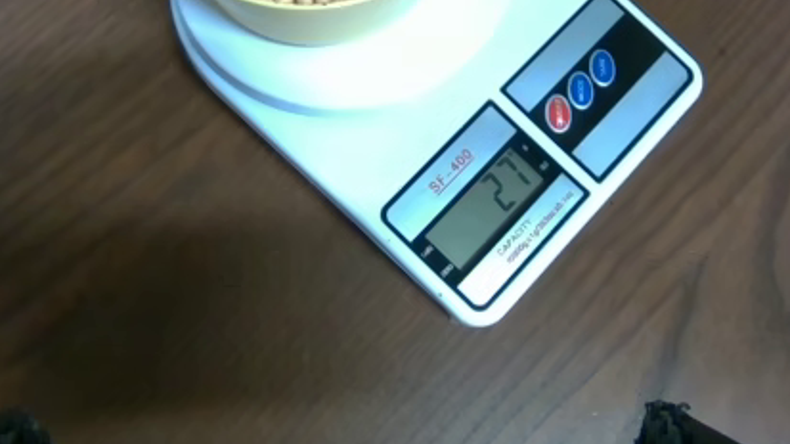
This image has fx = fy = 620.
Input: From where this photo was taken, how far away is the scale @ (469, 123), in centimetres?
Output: about 25.2 centimetres
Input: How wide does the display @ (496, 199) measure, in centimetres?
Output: about 1.9 centimetres
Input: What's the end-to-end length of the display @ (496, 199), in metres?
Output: about 0.052 metres
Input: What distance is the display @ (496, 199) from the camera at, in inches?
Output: about 9.7 inches
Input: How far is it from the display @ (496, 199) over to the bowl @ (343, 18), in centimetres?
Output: about 9.3 centimetres
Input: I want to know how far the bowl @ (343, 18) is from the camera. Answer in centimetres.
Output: about 20.4 centimetres
